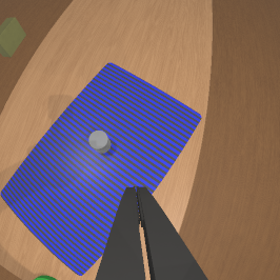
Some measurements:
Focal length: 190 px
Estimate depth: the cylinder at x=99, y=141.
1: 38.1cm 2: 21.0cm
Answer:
1
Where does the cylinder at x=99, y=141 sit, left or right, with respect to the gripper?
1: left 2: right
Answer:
1
